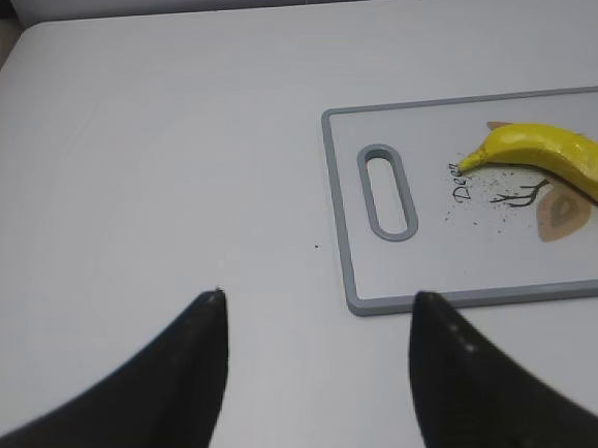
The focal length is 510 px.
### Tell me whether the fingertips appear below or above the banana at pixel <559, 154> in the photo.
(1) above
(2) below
2

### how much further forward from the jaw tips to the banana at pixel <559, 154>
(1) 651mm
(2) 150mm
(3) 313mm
3

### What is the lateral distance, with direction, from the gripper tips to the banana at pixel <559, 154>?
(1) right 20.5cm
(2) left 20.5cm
1

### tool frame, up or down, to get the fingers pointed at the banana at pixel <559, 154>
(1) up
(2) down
2

